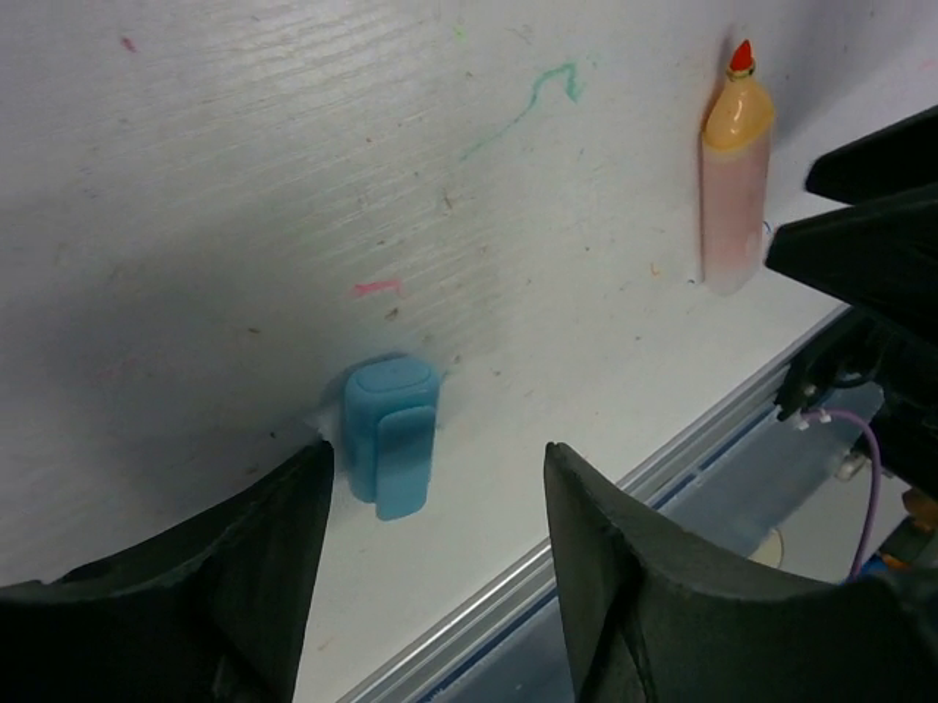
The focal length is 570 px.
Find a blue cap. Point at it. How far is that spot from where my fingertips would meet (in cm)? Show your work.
Where the fingertips would meet: pixel (446, 450), depth ≈ 14.8 cm
Blue cap: pixel (392, 396), depth ≈ 13.7 cm
Forward = object depth - fingertip depth = 13.7 - 14.8 = -1.1 cm
Right of the fingertips ≈ -1.2 cm
Down from the fingertips ≈ -1.5 cm
Straight-line distance = √(forward² + right² + down²) = √((-1.1)² + (-1.2)² + (-1.5)²) = 2.2 cm
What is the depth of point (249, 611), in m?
0.090
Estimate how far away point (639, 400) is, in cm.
26.5
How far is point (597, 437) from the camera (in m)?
0.258
